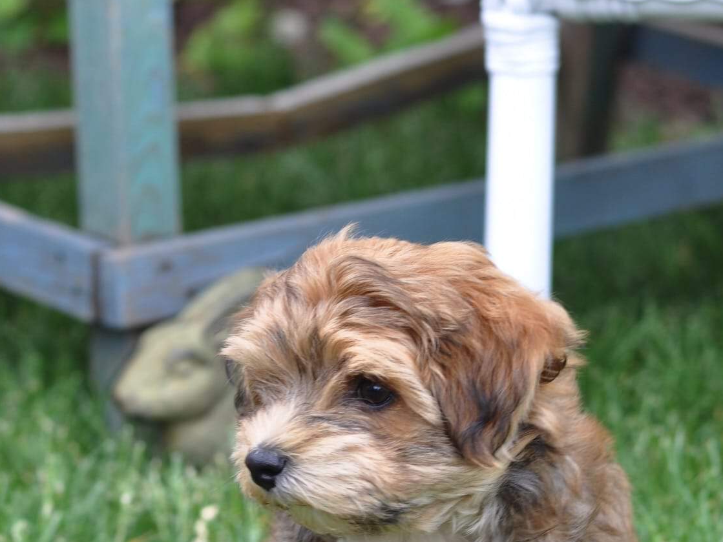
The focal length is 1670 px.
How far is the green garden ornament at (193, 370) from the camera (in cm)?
302.0
